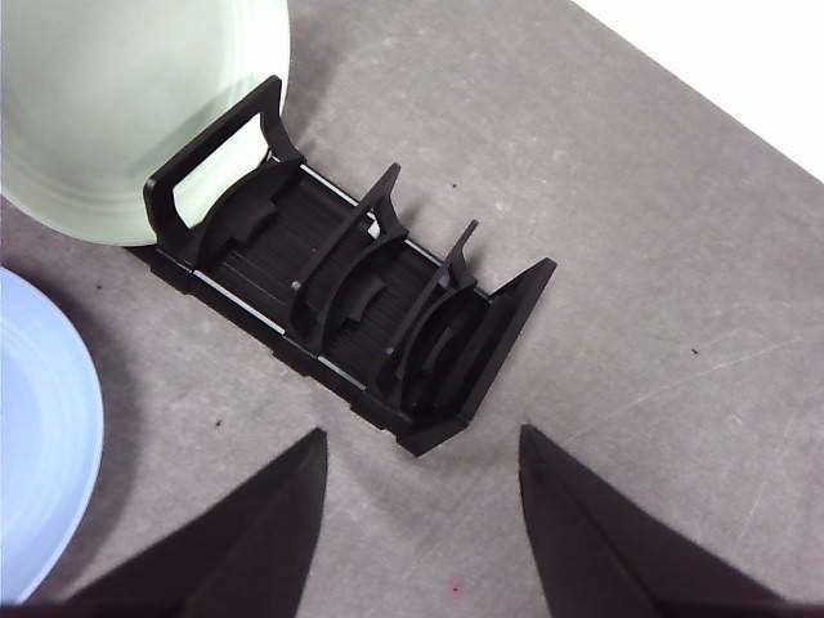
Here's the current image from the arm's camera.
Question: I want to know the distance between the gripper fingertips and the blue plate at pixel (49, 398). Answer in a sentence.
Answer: I'd put it at 24 centimeters.

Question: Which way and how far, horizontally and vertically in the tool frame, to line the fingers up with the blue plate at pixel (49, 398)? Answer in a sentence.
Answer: It's 18 centimeters left and 7 centimeters down in the gripper's frame.

